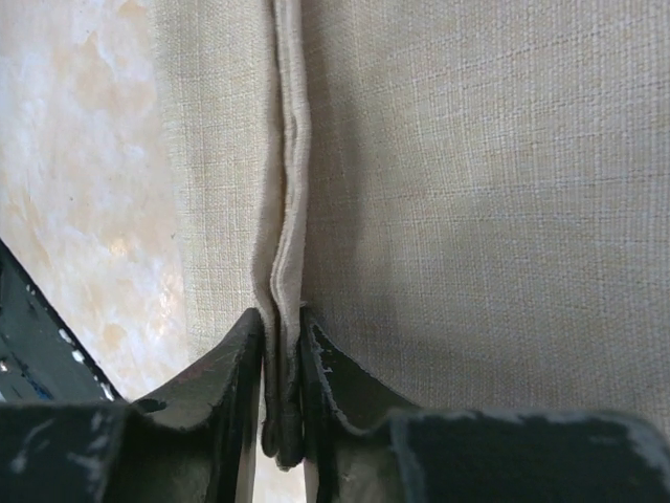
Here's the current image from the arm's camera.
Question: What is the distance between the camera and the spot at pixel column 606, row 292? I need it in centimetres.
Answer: 10.7cm

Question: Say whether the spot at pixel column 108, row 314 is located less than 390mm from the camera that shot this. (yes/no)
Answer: yes

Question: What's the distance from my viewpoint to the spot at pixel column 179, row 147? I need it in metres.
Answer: 0.158m

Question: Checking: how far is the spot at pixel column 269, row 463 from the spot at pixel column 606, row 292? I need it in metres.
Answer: 0.134m

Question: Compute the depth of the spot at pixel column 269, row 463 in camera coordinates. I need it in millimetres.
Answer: 177mm

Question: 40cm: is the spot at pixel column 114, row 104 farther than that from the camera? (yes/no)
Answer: no

